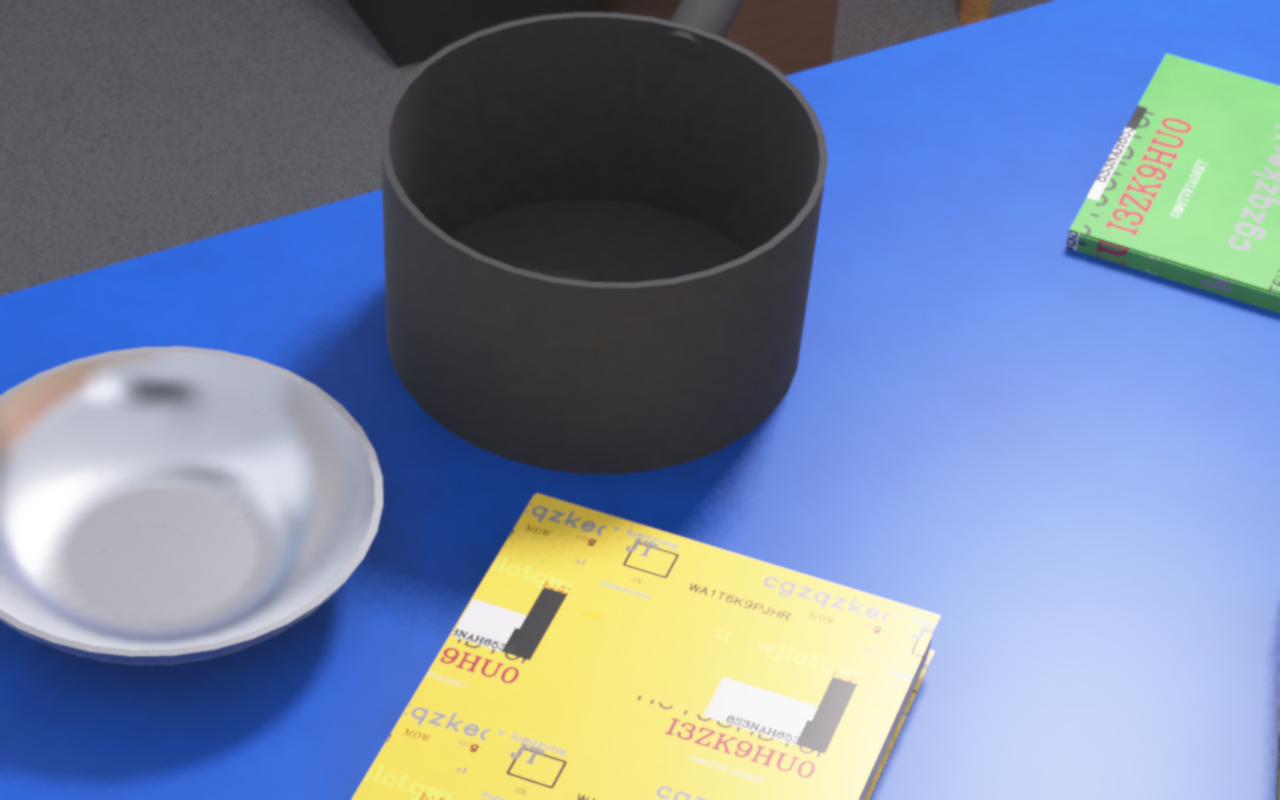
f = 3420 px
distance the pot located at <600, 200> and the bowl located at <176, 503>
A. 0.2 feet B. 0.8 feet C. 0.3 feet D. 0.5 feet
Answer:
B. 0.8 feet
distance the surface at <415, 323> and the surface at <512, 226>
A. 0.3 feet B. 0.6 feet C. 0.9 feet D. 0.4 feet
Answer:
D. 0.4 feet
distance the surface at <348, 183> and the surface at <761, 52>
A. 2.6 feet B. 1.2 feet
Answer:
B. 1.2 feet
